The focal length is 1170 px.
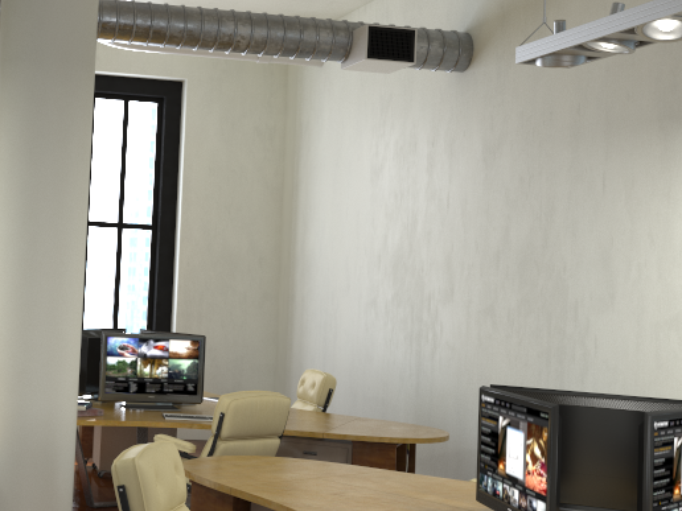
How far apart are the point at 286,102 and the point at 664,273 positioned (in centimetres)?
665

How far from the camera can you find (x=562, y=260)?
8334mm

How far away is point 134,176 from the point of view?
20977 mm

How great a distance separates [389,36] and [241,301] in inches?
191

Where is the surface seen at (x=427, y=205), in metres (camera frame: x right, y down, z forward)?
(0.68, -0.42, 10.12)

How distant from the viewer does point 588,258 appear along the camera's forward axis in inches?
318

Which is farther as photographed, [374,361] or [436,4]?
[374,361]

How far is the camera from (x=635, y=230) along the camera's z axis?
766 centimetres

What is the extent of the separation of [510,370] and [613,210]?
1.56m

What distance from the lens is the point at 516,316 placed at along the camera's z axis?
8.82 meters

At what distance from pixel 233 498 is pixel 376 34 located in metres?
4.36

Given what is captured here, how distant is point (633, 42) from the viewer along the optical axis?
581 centimetres

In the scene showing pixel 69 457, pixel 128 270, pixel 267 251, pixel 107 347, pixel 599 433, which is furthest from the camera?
pixel 128 270

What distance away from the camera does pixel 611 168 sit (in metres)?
7.89

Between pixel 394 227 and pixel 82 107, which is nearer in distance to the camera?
pixel 82 107

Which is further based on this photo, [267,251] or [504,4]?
[267,251]

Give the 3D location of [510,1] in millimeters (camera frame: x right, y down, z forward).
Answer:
(1210, -1868, 9059)

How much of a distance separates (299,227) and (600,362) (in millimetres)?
5353

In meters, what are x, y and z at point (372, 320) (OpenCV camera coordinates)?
(0.26, 0.58, 11.00)

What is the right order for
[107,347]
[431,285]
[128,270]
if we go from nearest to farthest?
[107,347], [431,285], [128,270]

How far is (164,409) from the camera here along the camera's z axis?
28.1ft

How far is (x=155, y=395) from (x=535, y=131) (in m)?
3.29

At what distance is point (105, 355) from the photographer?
27.9ft
